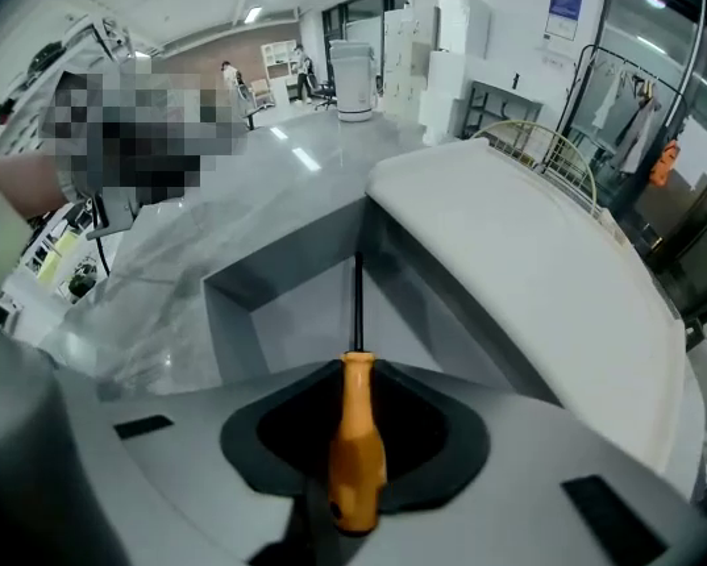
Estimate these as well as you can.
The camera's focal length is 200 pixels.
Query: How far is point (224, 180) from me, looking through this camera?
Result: Close to 28.5 centimeters.
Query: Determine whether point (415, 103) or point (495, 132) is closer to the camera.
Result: Point (495, 132) is closest.
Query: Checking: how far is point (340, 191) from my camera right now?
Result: Roughly 24.0 centimeters.
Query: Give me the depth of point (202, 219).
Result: 23.6 centimeters from the camera.
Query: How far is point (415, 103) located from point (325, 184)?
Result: It comes to 289.4 centimeters.
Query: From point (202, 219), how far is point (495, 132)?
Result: approx 284.6 centimeters
